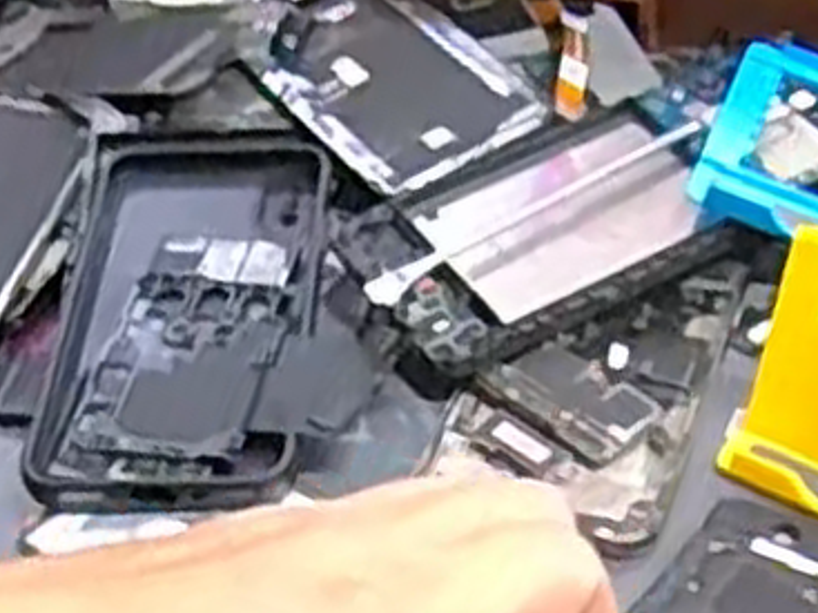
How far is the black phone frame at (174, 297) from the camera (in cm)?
47.8
